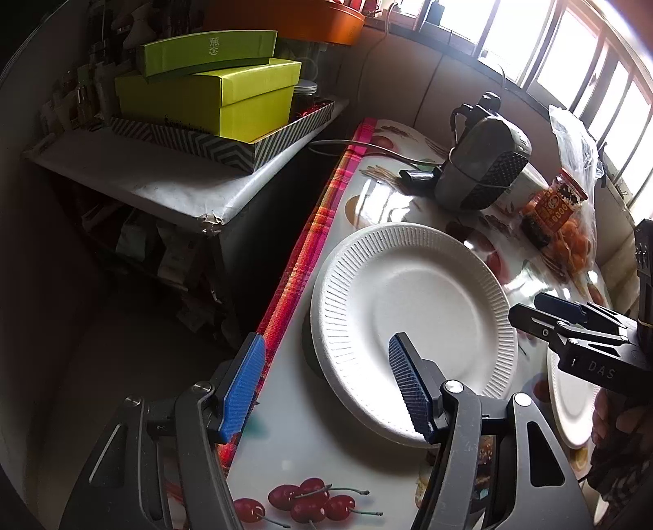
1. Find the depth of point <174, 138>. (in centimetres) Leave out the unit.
23.4
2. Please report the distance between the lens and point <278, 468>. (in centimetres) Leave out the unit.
10.6
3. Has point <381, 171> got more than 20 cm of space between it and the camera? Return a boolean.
True
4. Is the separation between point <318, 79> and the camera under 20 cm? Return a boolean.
False
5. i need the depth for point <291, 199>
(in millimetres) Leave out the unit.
417
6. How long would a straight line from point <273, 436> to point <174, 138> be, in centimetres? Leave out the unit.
32.3
